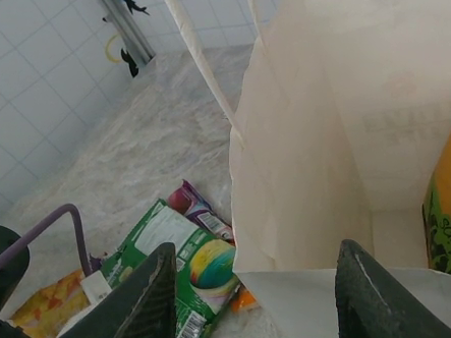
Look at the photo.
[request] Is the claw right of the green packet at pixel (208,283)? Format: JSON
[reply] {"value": true}
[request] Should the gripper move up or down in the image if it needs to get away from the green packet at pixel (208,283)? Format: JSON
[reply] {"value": "up"}
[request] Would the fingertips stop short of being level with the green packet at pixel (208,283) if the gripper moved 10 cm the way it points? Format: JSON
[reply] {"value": true}
